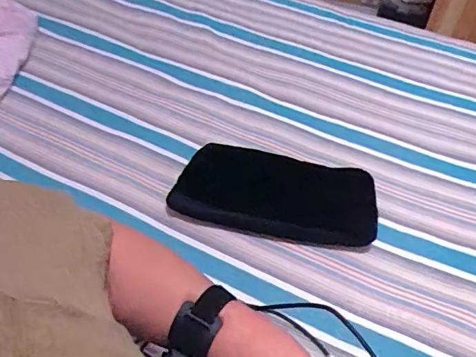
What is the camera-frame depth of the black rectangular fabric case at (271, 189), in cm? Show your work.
Edge pixels: (177, 179), (378, 216)
Physical size across the line of sight: about 30.9 cm
Size in the image = sqrt((378 - 177)^2 + (216 - 179)^2) = 204 px
Focal length: about 460 px
Distance from the camera = focal length * physical size / size in the image = 460 * 30.9 / 204 = 69.7 cm
